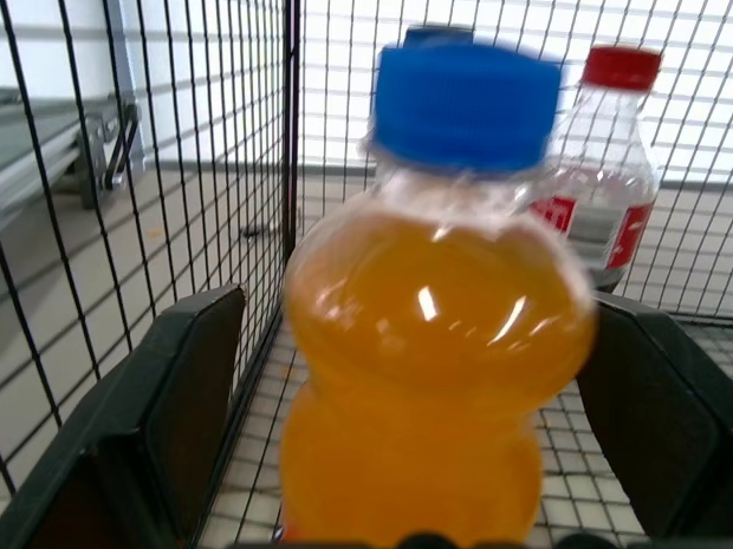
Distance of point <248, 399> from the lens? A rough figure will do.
22 cm

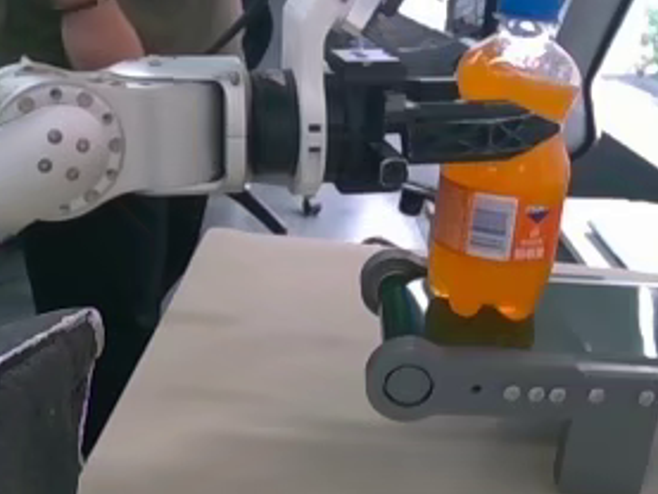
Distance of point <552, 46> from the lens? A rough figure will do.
44 cm

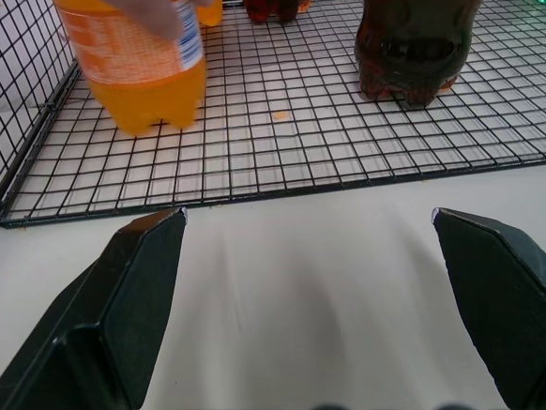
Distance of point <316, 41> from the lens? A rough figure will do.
29 cm

